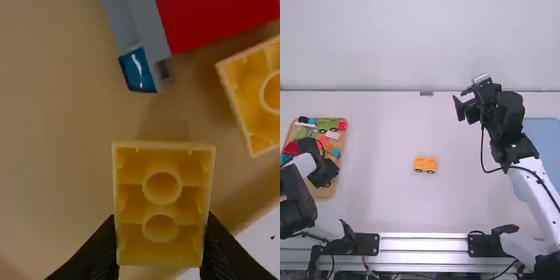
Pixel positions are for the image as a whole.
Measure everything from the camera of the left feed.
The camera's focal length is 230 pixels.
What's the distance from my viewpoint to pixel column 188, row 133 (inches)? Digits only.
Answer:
3.7
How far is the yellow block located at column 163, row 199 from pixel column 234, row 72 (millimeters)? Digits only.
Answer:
46
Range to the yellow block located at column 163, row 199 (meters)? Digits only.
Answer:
0.075
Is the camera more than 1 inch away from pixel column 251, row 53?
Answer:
yes
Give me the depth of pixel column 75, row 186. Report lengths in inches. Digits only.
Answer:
4.1
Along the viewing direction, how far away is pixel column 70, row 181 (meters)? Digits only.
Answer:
0.104
